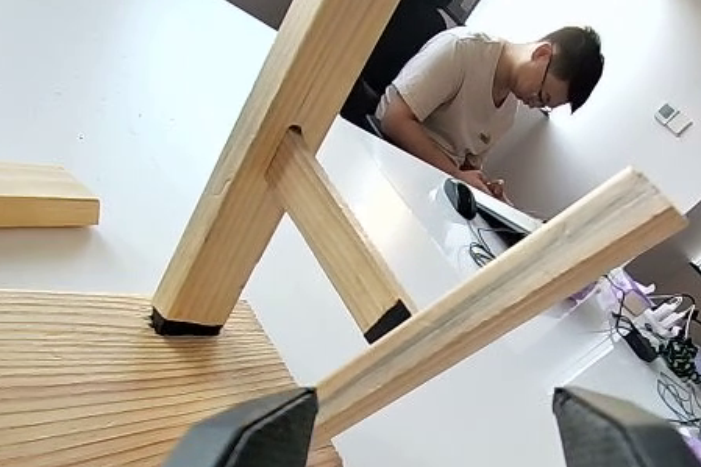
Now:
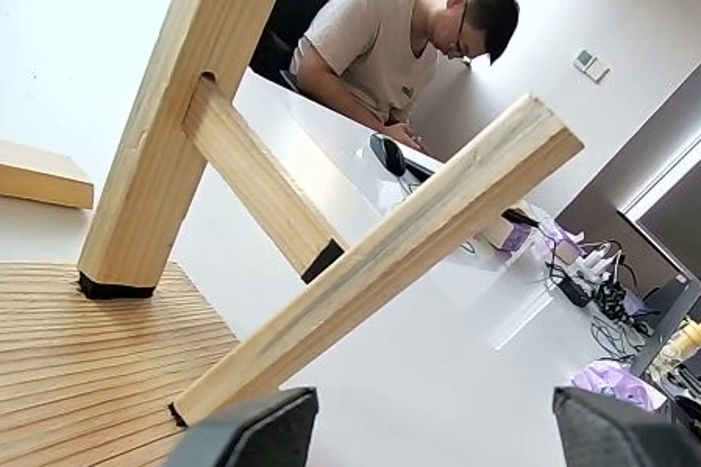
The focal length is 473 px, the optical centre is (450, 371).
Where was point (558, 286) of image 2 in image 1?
[624, 338]
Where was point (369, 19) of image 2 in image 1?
[454, 70]
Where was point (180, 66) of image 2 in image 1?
[269, 119]
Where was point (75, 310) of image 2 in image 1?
[143, 345]
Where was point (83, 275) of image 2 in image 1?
[156, 311]
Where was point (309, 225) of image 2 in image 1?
[377, 283]
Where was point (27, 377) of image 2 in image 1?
[85, 412]
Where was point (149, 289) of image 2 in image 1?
[216, 327]
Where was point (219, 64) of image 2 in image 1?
[307, 118]
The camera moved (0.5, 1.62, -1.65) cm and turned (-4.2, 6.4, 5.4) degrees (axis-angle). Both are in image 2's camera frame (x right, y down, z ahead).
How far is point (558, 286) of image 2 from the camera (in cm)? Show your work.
In image 1: (624, 338)
Lens distortion: small
Corrected for the turn = (624, 338) rotated by (4.2, -6.4, -5.4) degrees = (562, 291)
Parallax in y = 291 - 286 = 5 px, too small to triangulate
Depth by eye ~ 117.4 cm
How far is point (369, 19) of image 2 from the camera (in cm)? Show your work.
In image 1: (454, 70)
Lens distortion: small
Corrected for the turn = (454, 70) rotated by (4.2, -6.4, -5.4) degrees = (368, 19)
Parallax in x = 368 - 369 = -1 px, too small to triangulate
Depth by eye ~ 119.0 cm
